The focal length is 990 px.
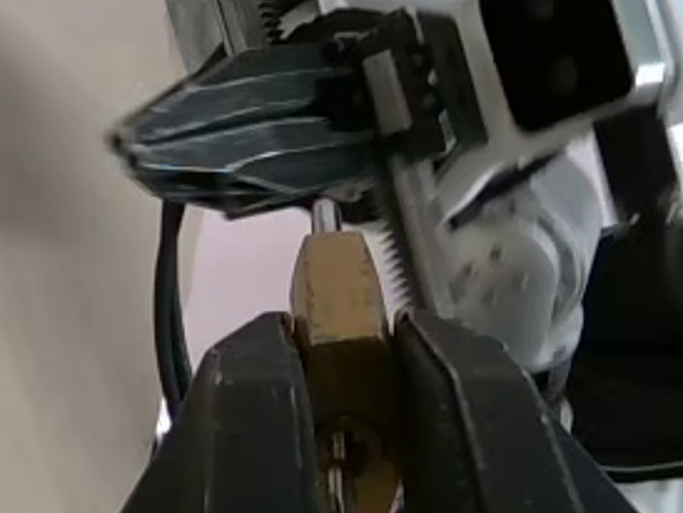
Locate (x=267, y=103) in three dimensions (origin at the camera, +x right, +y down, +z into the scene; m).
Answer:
(-0.016, -0.032, 0.208)

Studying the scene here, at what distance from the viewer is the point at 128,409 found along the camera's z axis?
1.198ft

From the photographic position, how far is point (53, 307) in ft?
1.04

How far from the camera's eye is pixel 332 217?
230 millimetres

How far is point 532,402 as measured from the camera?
80 mm

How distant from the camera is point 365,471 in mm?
97

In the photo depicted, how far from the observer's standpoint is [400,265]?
0.777 feet

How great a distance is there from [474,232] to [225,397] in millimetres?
184

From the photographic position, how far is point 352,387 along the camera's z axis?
3.77 inches

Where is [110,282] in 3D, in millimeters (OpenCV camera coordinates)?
(-91, 10, 383)

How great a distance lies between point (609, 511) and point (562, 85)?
17.2 centimetres

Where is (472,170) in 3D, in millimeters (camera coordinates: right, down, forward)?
(31, -21, 242)

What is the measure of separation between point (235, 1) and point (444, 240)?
7.9cm

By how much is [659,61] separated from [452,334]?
0.15 metres

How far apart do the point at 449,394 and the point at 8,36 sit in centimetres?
29.3

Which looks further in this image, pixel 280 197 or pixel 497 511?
pixel 280 197

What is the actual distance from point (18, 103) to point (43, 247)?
5.1 centimetres

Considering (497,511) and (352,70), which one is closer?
(497,511)

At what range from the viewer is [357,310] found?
0.338 feet

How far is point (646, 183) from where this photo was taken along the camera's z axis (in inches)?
9.58
